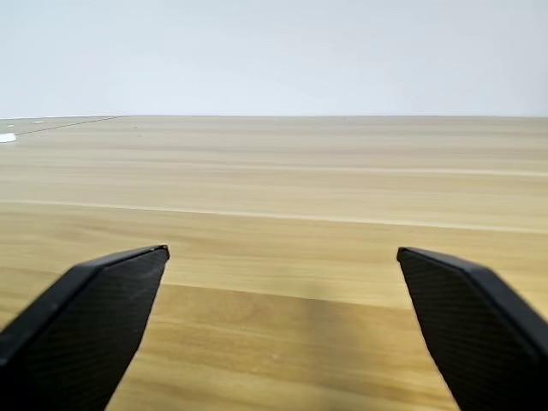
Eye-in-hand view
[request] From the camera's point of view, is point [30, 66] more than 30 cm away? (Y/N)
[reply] Y.
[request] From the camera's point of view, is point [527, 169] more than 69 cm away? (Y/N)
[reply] N.
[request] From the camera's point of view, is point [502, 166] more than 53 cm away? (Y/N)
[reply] N.
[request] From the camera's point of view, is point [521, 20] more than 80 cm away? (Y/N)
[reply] N.
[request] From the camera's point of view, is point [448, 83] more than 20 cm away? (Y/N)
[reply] Y.
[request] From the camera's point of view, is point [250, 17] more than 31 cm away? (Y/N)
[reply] Y.
